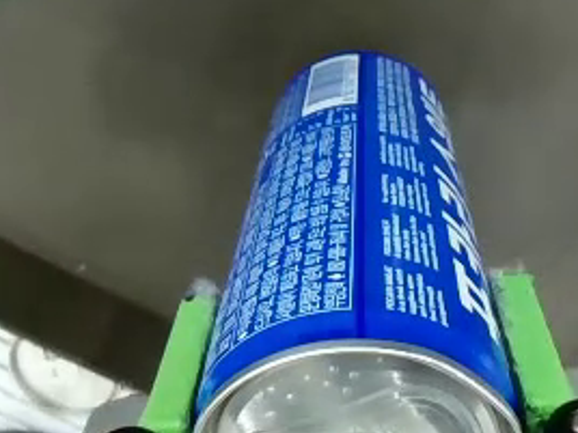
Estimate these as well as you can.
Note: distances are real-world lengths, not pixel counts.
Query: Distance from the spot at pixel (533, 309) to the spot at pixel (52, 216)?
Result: 20.0 cm
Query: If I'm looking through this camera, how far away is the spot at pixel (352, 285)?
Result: 11.5 cm
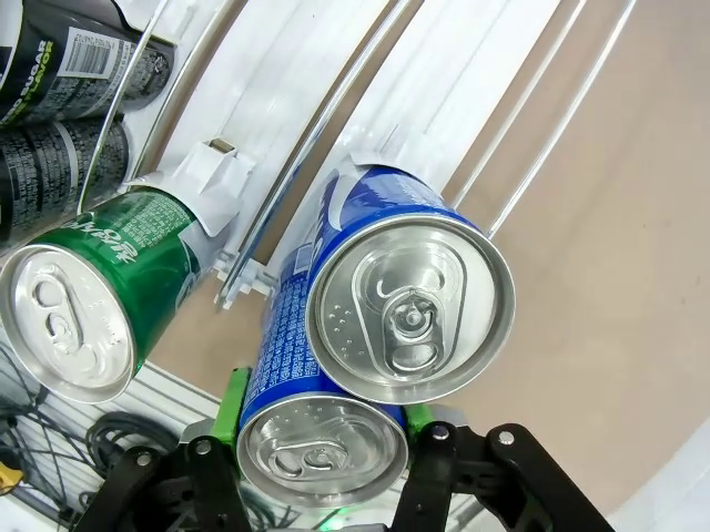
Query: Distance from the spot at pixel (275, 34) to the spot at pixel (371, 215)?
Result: 14.9 cm
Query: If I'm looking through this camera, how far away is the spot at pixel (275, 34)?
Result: 17.9 cm
